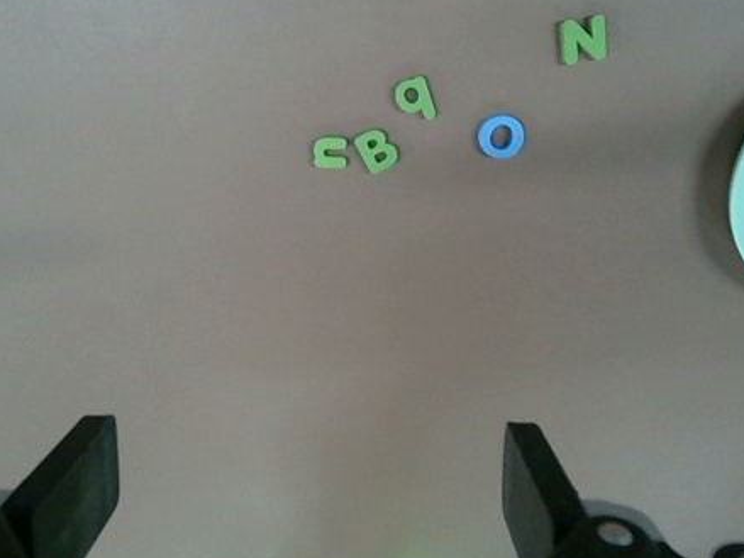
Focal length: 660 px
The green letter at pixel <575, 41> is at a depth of 46 centimetres.
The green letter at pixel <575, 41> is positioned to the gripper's right.
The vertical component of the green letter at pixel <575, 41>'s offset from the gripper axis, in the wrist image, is 15 centimetres up.
